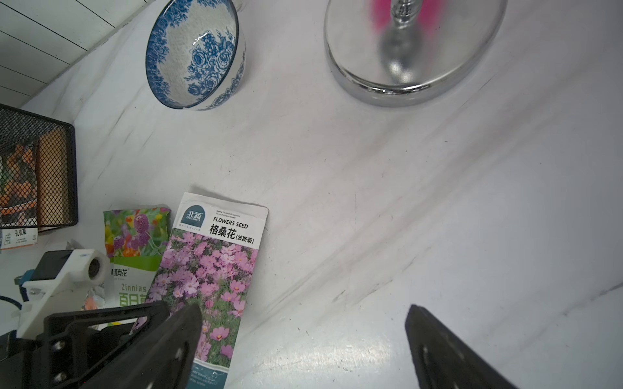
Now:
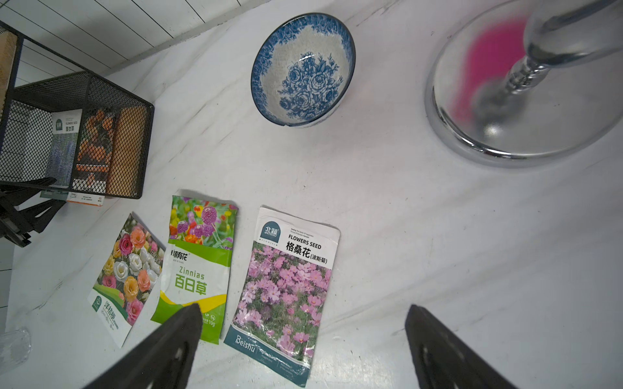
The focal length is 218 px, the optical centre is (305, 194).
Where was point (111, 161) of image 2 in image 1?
[38, 194]
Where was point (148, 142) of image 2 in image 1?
[74, 164]
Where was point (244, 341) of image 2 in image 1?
hidden
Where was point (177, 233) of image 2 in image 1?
[114, 250]
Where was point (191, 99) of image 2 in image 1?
[110, 109]
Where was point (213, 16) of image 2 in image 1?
[122, 18]
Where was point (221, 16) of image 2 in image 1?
[129, 18]
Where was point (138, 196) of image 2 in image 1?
[74, 222]
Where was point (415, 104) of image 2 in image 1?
[319, 62]
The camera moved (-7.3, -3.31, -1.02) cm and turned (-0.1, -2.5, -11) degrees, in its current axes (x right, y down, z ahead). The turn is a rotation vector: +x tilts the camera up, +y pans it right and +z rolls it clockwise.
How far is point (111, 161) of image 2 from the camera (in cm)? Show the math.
In image 1: (38, 194)
Lens distortion: small
Without the rotation = (38, 194) rotated by (0.1, 2.5, 11) degrees = (65, 146)
Disparity in x = 65 − 111 = -46 px
Pixels from centre = 65 − 305 = -240 px
Depth = (focal length × move right − pixels from centre × move ahead) / disparity = (218 × (-7.3) − (-240) × (-1.02)) / (-46) = (-1591.4 − 244.8) / (-46) = -1836.2 / (-46) = 39.9 cm
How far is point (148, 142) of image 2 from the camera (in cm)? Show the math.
In image 1: (74, 164)
Lens distortion: small
Without the rotation = (74, 164) rotated by (0.1, 2.5, 11) degrees = (103, 124)
Disparity in x = 103 − 148 = -45 px
Pixels from centre = 103 − 305 = -202 px
Depth = (focal length × move right − pixels from centre × move ahead) / disparity = (218 × (-7.3) − (-202) × (-1.02)) / (-45) = (-1591.4 − 206.04) / (-45) = -1797.44 / (-45) = 39.9 cm
